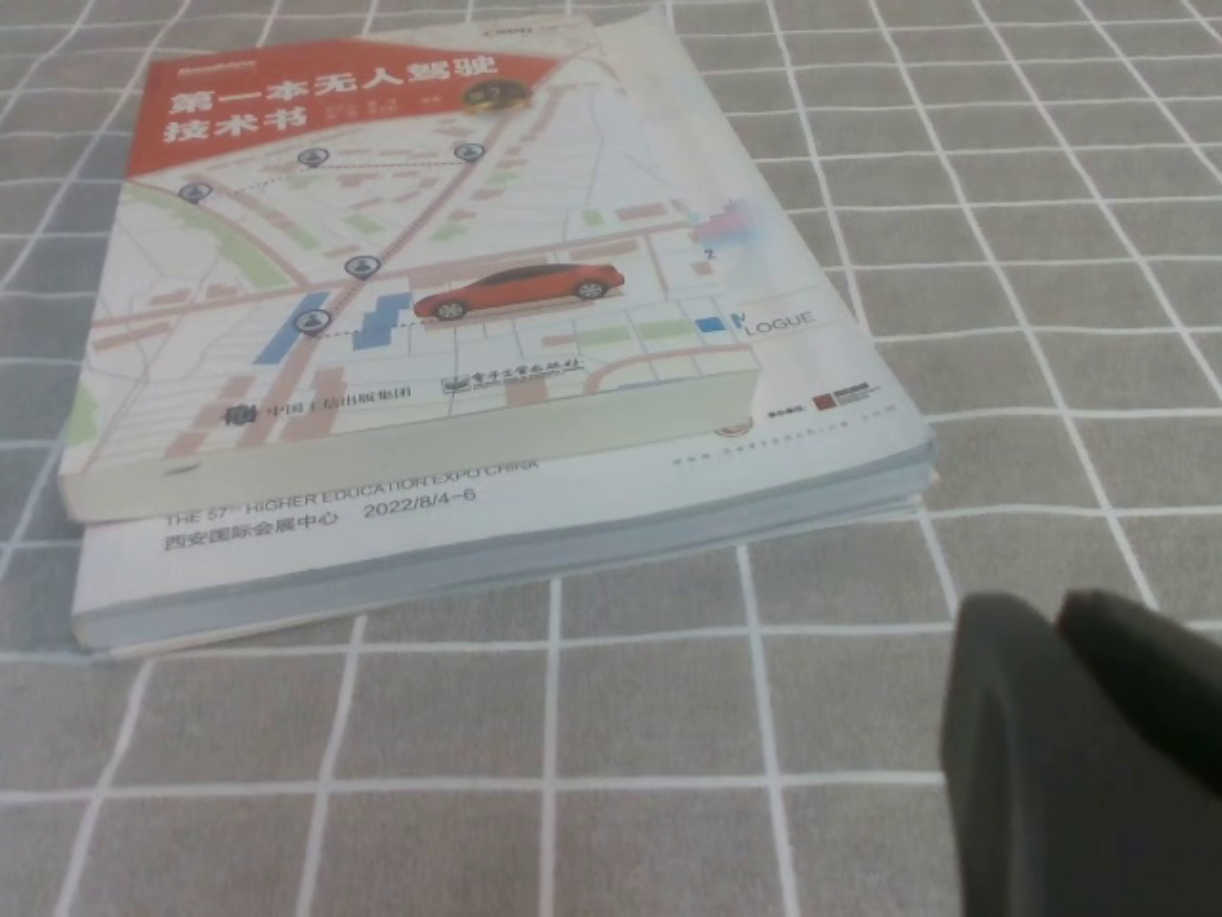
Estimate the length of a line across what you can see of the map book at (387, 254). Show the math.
True span ~ 17.5 cm
Opposite edges: (98, 296), (693, 210)
Span in pixels = sqrt((693 - 98)**2 + (296 - 210)**2) = 601 px
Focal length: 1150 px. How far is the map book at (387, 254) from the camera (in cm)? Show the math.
Distance = focal length * true span / span in pixels = 1150 * 17.5 / 601 = 33.5 cm
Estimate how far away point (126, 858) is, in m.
0.241
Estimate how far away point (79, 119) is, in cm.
49.3
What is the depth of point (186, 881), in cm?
23.6
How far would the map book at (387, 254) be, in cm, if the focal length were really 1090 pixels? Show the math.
Distance = focal length * true span / span in pixels = 1090 * 17.5 / 601 = 31.7 cm
